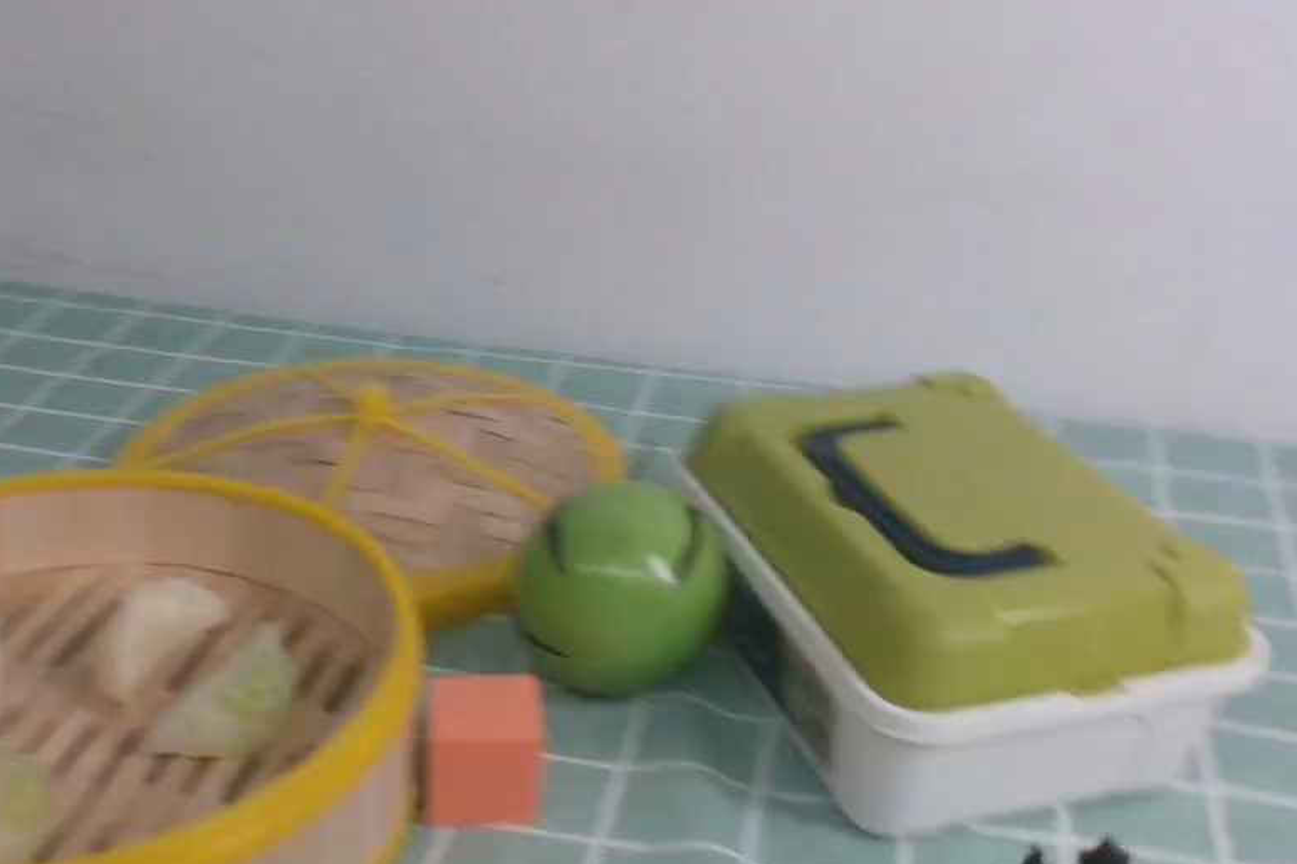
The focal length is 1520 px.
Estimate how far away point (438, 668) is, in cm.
56.1
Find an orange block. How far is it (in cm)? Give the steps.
Location: (480, 713)
Endpoints: (484, 676), (484, 824)
Apparent size = 824 - 676 = 148 px
Physical size ≈ 4.7 cm
Depth = focal length · physical size / apparent size = 1520 · 4.7 / 148 = 48.3 cm
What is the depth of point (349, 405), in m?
0.658
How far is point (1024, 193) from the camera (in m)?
0.703
